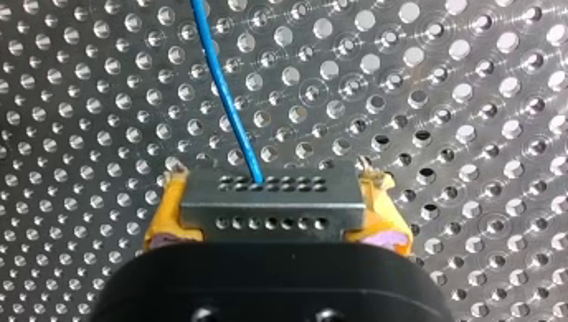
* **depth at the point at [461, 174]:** 24.8 centimeters
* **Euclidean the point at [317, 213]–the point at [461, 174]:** 15.7 centimeters
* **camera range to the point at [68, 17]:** 27.7 centimeters
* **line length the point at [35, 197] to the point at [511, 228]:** 28.8 centimeters
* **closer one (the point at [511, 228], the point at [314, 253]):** the point at [314, 253]
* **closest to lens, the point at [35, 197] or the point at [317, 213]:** the point at [317, 213]
